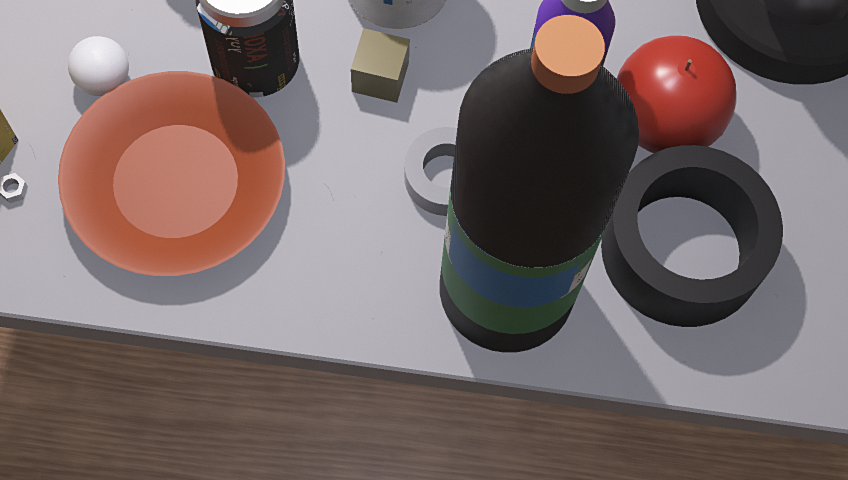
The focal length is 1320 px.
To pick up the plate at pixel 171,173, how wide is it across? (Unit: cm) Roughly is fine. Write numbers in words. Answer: fifteen centimetres
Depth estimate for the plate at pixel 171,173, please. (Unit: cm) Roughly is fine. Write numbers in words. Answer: eighty-seven centimetres
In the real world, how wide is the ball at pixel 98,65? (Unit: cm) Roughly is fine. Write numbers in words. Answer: four centimetres
